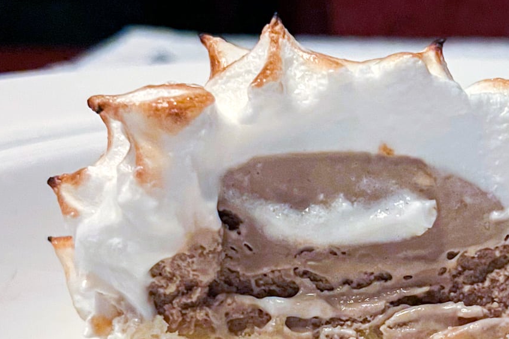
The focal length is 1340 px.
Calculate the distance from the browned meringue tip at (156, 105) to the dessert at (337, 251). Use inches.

1.5 in

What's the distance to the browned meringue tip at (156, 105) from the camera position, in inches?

8.1 in

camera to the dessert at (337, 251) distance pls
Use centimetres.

22.2 cm

